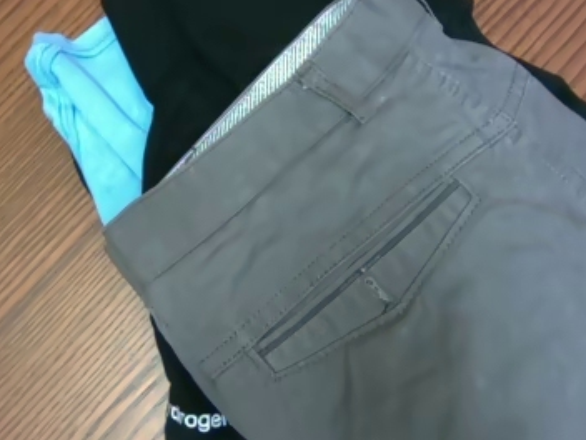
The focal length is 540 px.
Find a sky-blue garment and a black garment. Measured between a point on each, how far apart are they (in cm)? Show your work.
Sky-blue garment: at (89, 114), depth ≈ 32.0 cm
Black garment: at (222, 432), depth ≈ 28.3 cm
Difference in the image plane ≈ 19.5 cm
Depth difference = 32.0 - 28.3 = 3.7 cm
Straight-line distance = sqrt(difference in the image plane^2 + depth difference^2) = sqrt(19.5^2 + 3.7^2) = 19.8 cm
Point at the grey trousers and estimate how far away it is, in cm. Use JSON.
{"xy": [471, 290], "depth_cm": 25.1}
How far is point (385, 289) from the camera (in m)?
0.257
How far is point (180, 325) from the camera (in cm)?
27.1
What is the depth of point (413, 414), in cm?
25.2
